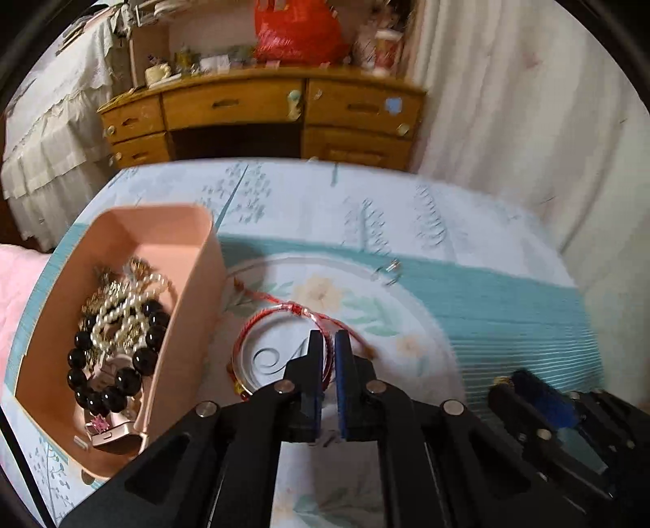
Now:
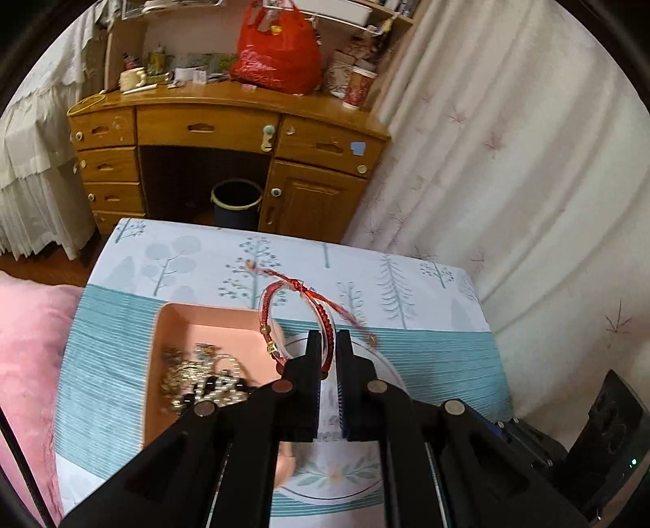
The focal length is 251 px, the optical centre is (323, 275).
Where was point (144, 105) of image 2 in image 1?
[168, 91]
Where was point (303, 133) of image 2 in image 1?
[331, 95]
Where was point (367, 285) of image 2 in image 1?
[395, 205]
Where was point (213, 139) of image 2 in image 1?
[239, 113]
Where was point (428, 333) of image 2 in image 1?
[493, 275]
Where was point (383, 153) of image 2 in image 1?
[423, 111]
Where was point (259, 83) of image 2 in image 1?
[282, 58]
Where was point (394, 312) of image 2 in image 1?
[438, 239]
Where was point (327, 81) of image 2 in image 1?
[356, 55]
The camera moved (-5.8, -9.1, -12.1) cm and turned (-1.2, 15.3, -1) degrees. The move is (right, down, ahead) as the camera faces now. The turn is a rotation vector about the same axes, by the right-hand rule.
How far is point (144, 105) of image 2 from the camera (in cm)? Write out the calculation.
In image 1: (168, 91)
Lens distortion: too large to triangulate
Estimated depth ≈ 48.7 cm
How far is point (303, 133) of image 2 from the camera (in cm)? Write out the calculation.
In image 1: (331, 95)
Lens distortion: too large to triangulate
Estimated depth ≈ 67.2 cm
